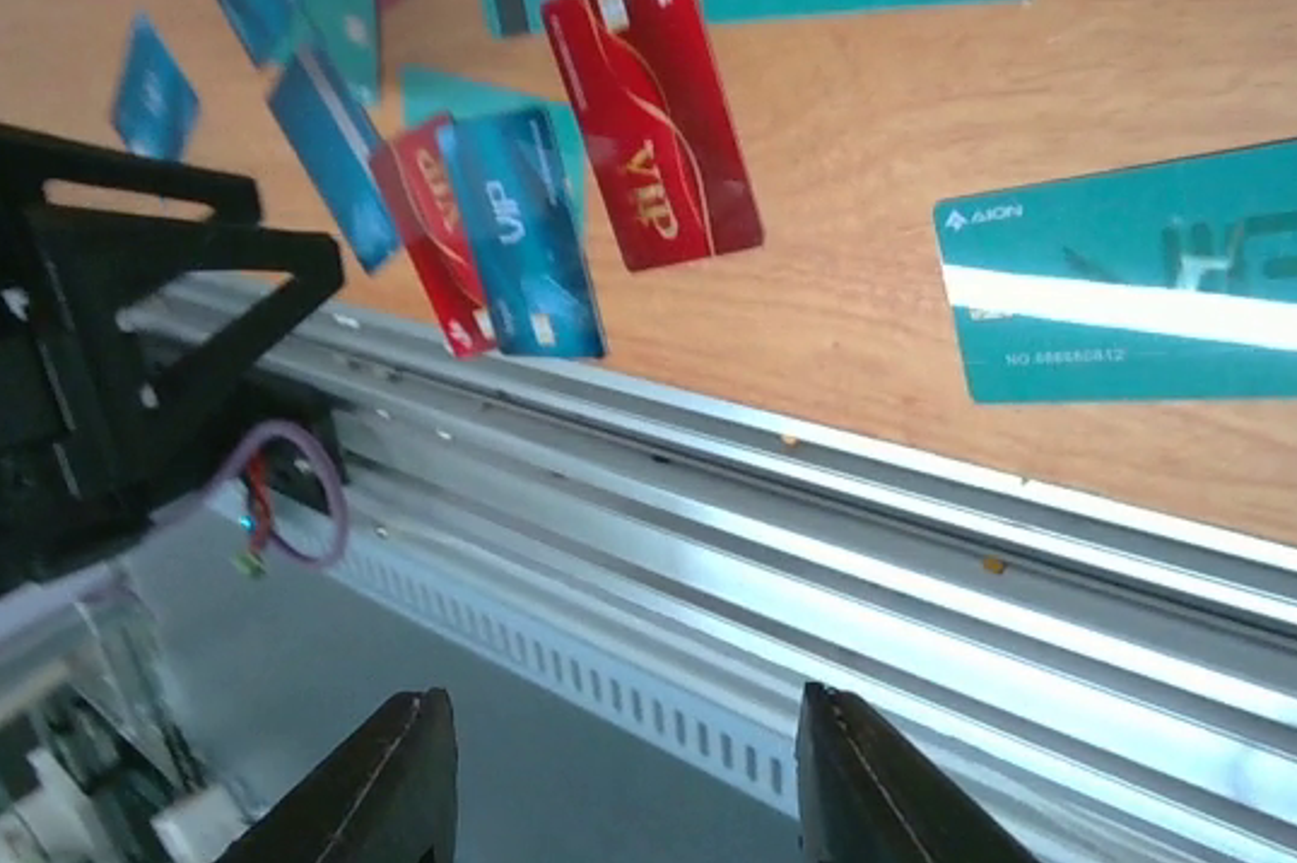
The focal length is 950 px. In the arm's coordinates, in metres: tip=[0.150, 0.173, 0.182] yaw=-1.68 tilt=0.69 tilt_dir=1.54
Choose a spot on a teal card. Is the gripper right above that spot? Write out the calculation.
Teal card: pixel (1213, 276)
Going straight down, the gripper lands at: (1118, 273)
Gap right in the image ≈ 0.018 m
Gap up in the image ≈ 0.004 m
Image right, in the arm's axes = (cos(yaw), sin(yaw)) = (cos(-1.68), sin(-1.68)) = (-0.109, -0.994)
Image up, in the arm's axes = (-sin(yaw), cos(yaw)) = (0.994, -0.109)
Move = gap right · image right + gap up · image up = 0.018 · (-0.109, -0.994) + 0.004 · (0.994, -0.109) = (0.002, -0.018) m
Goal = tip + move = (0.150, 0.173) + (0.002, -0.018) = (0.152, 0.155) m
Distance to move = √(0.002² + (-0.018)²) = 0.018 m
Lined up (within 0.02 m)? 0.018 < 0.02, so yes
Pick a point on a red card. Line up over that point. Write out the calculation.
Red card: pixel (630, 34)
Going straight down, the gripper lands at: (1118, 273)
Gap right in the image ≈ -0.138 m
Gap up in the image ≈ 0.039 m
Image right, in the arm's axes = (cos(yaw), sin(yaw)) = (cos(-1.68), sin(-1.68)) = (-0.109, -0.994)
Image up, in the arm's axes = (-sin(yaw), cos(yaw)) = (0.994, -0.109)
Move = gap right · image right + gap up · image up = -0.138 · (-0.109, -0.994) + 0.039 · (0.994, -0.109) = (0.054, 0.133) m
Goal = tip + move = (0.150, 0.173) + (0.054, 0.133) = (0.204, 0.306) m
Distance to move = √(0.054² + 0.133²) = 0.144 m
Lined up before the move (within 0.02 m)? 0.144 ≥ 0.02, so no
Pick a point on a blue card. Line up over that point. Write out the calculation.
Blue card: pixel (507, 167)
Going straight down, the gripper lands at: (1118, 273)
Gap right in the image ≈ -0.191 m
Gap up in the image ≈ -0.008 m, ignoring height (the point only appears above the landing spot because of the viewpoint)
Image right, in the arm's axes = (cos(yaw), sin(yaw)) = (cos(-1.68), sin(-1.68)) = (-0.109, -0.994)
Image up, in the arm's axes = (-sin(yaw), cos(yaw)) = (0.994, -0.109)
Move = gap right · image right + gap up · image up = -0.191 · (-0.109, -0.994) + (-0.008) · (0.994, -0.109) = (0.013, 0.191) m
Goal = tip + move = (0.150, 0.173) + (0.013, 0.191) = (0.163, 0.364) m
Distance to move = √(0.013² + 0.191²) = 0.191 m
Lined up before the move (within 0.02 m)? 0.191 ≥ 0.02, so no
